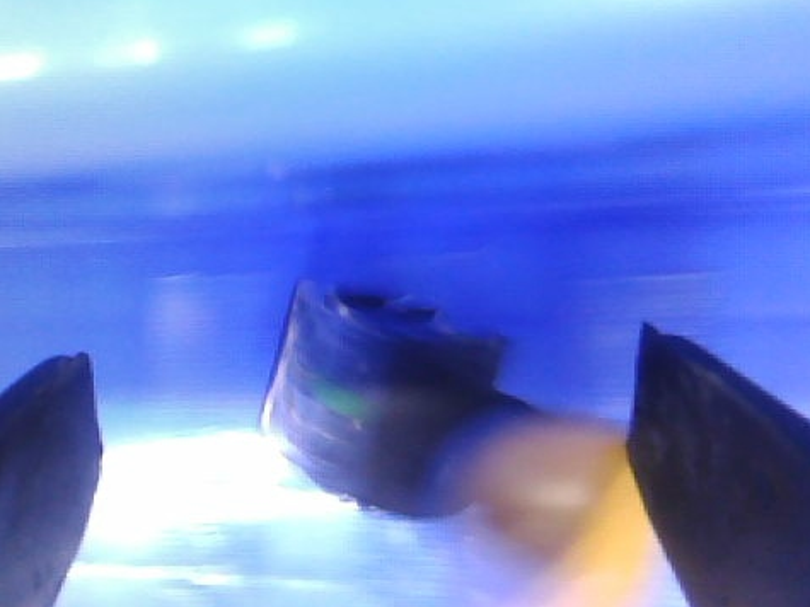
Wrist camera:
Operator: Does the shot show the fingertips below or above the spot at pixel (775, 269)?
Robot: below
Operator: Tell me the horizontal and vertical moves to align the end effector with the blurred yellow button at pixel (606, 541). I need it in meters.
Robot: right: 0.043m; down: 0.043m
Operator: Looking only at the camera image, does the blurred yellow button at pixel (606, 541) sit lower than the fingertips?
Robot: yes
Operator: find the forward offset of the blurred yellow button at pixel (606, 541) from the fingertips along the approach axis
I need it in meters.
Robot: 0.021m
